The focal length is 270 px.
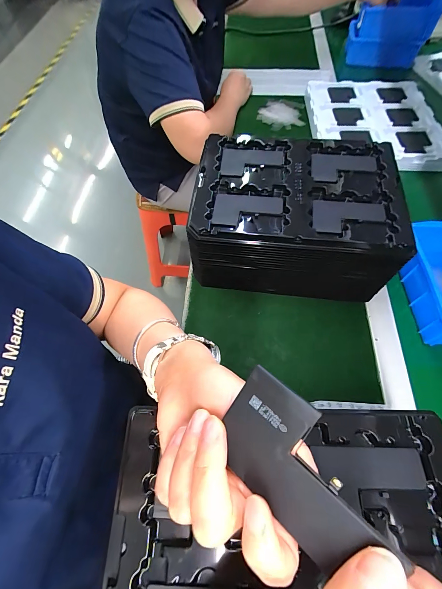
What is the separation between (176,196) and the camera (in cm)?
89.0

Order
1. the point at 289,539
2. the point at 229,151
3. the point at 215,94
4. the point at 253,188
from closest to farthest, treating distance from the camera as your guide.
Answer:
the point at 289,539
the point at 253,188
the point at 229,151
the point at 215,94

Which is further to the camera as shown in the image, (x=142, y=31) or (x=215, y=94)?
(x=215, y=94)

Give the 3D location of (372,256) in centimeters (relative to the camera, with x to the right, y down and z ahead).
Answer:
(19.7, -4.7, 36.3)

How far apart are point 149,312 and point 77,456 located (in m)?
0.159

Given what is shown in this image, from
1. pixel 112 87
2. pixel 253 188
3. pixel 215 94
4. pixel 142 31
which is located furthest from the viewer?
pixel 215 94

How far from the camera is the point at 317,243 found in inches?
14.19

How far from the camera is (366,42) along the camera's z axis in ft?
2.820

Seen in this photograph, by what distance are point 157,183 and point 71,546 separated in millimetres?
852

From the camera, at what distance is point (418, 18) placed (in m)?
0.802

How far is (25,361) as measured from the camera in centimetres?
20.1

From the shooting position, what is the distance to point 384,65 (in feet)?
2.959

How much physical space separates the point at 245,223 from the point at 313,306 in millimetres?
183

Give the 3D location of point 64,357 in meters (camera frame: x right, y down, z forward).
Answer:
(-0.139, 0.057, 0.234)

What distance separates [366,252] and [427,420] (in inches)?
8.05

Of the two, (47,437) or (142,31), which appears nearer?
(47,437)

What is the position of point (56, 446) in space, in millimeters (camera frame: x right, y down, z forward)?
(-130, 121, 202)

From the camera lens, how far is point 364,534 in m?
0.108

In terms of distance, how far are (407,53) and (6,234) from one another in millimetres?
1162

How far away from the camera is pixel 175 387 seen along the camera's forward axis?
7.34 inches

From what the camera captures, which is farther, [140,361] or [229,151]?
[229,151]

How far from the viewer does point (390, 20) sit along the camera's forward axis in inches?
32.45

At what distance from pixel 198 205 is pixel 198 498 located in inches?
13.34
